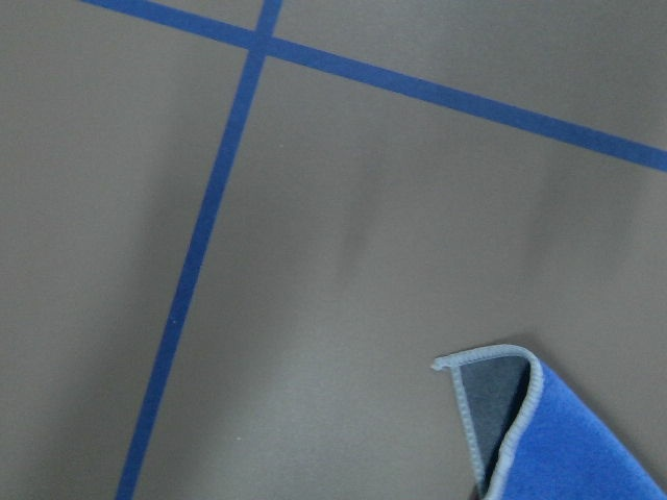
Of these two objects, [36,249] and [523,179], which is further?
[36,249]

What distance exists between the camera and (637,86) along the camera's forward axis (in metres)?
0.244

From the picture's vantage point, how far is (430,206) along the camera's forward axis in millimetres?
256

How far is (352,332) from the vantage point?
0.865 feet

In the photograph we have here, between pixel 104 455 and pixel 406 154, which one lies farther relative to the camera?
pixel 104 455

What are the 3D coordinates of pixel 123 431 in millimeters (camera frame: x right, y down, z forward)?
(-122, 106, 277)

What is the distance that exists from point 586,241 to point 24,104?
317 mm

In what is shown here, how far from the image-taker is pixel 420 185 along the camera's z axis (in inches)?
10.08

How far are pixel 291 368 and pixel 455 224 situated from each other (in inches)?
4.70

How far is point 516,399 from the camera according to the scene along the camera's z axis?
255mm

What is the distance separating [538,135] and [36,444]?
33.1cm

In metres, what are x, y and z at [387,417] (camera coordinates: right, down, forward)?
(0.029, 0.093, 0.265)

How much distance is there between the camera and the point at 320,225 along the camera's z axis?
26.2 centimetres

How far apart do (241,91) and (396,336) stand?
158 millimetres

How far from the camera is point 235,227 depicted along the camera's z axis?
0.872 feet

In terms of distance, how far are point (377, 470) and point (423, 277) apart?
11.0 cm

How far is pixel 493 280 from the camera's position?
0.256 m

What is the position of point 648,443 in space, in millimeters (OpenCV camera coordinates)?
(166, 103, 253)

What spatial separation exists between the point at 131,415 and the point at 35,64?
0.206 metres

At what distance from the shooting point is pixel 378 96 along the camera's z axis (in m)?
0.255
